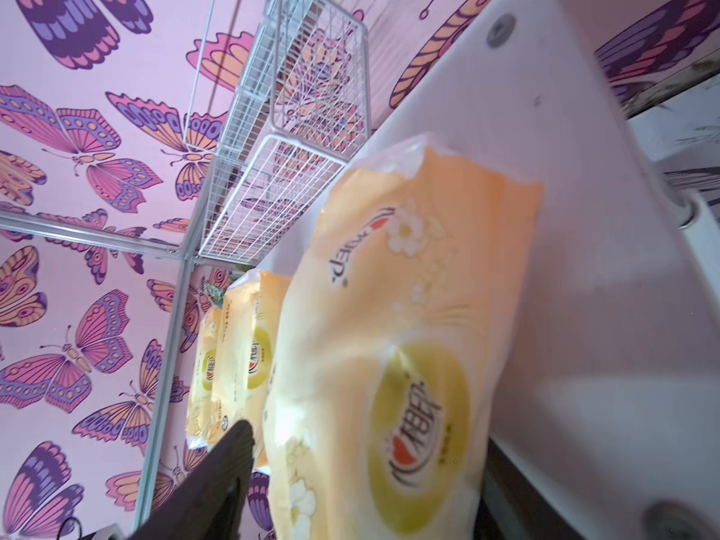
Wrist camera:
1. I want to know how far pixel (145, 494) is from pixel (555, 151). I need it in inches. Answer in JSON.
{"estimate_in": 38.3}
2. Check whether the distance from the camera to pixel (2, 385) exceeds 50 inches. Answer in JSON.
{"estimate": false}
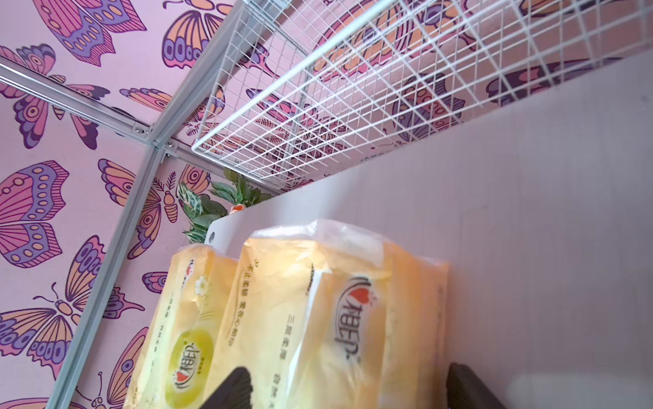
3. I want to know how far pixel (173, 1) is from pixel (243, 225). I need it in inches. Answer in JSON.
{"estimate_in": 11.5}
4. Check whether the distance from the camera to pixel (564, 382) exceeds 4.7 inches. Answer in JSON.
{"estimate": false}
